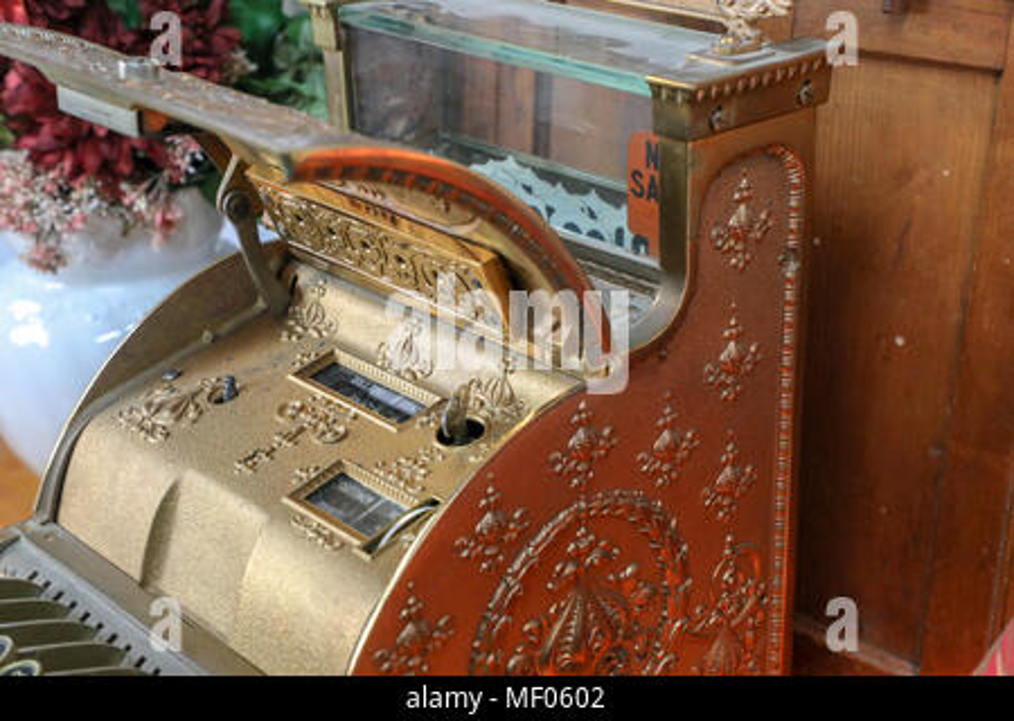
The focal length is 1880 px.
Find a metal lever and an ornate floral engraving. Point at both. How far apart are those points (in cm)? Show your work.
Metal lever: pixel (251, 237), depth ≈ 116.8 cm
Ornate floral engraving: pixel (368, 248), depth ≈ 110.2 cm
Gap across the image ≈ 7.8 cm
Depth gap = 116.8 - 110.2 = 6.6 cm
Distance = sqrt(gap across the image^2 + depth gap^2) = sqrt(7.8^2 + 6.6^2) = 10.2 cm
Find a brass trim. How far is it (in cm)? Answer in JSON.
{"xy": [370, 375], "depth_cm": 113.3}
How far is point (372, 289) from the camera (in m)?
1.153
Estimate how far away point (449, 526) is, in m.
0.980
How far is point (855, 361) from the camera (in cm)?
121.4
